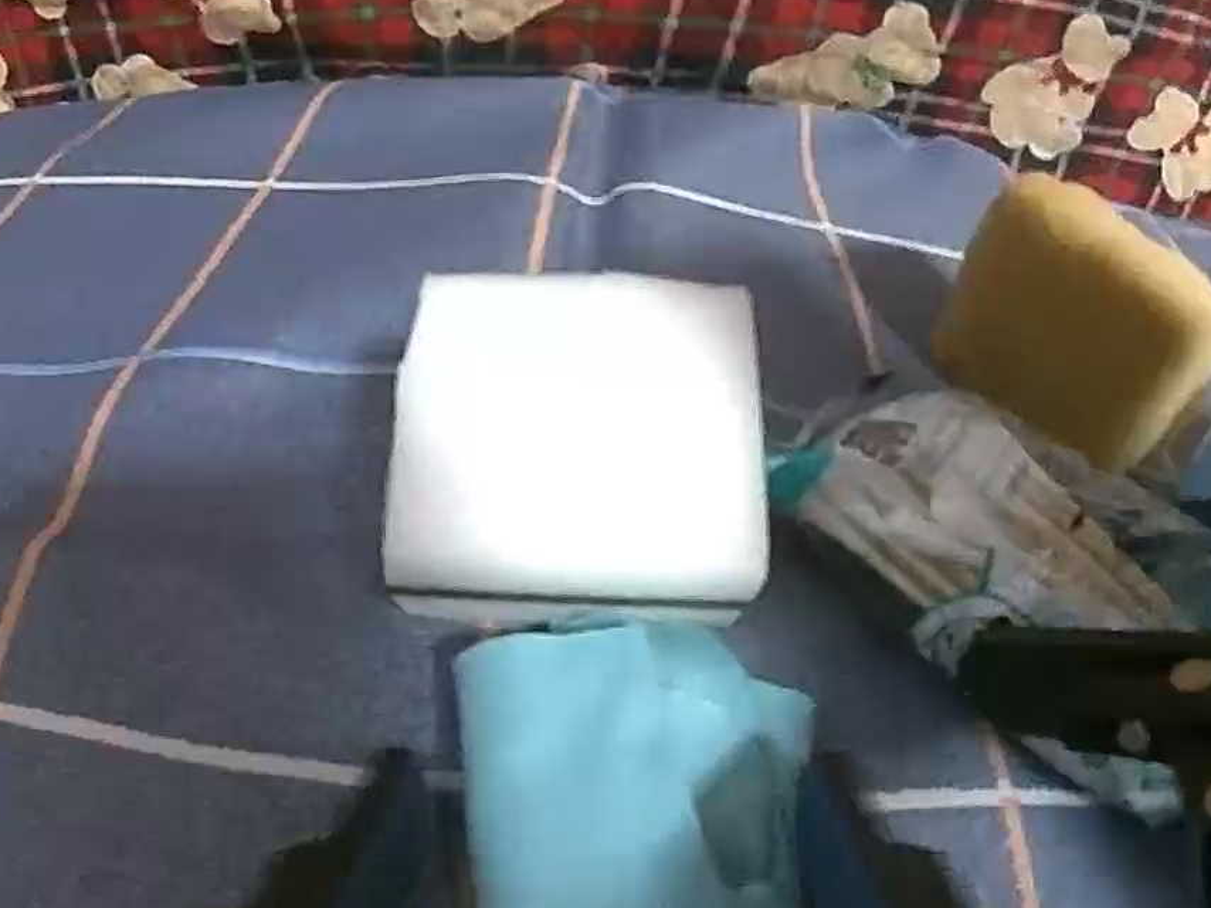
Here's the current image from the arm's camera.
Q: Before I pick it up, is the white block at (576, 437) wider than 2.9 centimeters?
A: Yes.
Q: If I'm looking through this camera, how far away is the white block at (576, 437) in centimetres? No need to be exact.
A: Approximately 13 centimeters.
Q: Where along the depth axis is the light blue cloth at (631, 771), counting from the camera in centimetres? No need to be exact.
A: Approximately 12 centimeters.
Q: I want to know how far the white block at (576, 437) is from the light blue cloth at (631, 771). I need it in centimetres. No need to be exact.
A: Approximately 5 centimeters.
